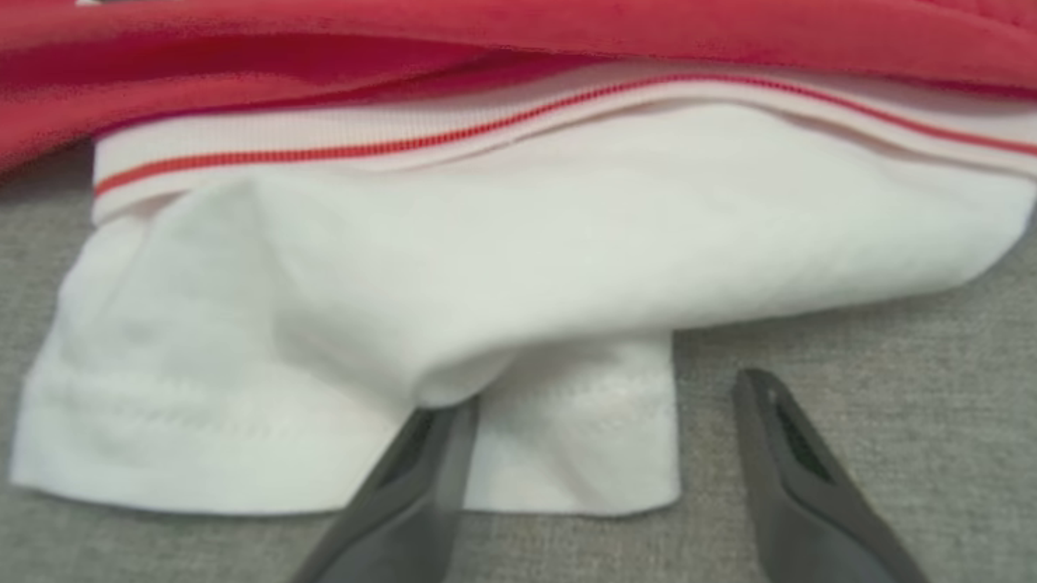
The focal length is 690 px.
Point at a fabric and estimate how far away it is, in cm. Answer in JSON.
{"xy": [307, 296], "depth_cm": 9.5}
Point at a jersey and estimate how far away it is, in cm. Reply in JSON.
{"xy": [70, 34], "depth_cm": 12.0}
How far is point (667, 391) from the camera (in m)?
0.094
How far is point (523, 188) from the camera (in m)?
0.100
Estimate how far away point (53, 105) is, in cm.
12.7
